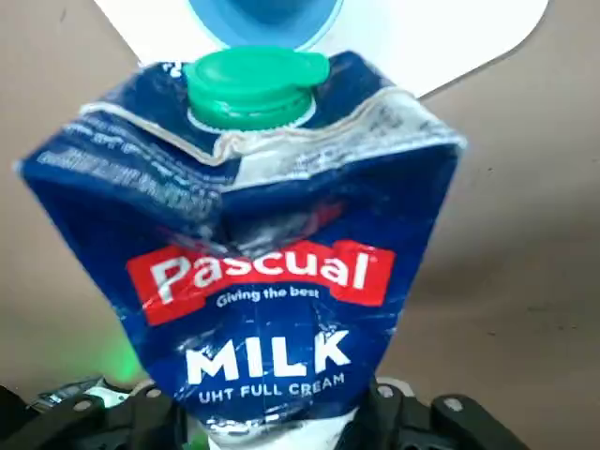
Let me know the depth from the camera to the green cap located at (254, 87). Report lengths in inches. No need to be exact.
Approximately 3 inches.
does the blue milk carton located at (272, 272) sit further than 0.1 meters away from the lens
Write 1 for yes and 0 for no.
0
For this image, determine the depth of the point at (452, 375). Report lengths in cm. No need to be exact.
About 48 centimeters from the camera.
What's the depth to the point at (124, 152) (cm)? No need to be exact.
Its depth is about 6 centimeters.
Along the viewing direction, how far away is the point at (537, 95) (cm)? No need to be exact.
It's 28 centimeters away.
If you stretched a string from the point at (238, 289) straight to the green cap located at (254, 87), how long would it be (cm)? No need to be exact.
Close to 4 centimeters.
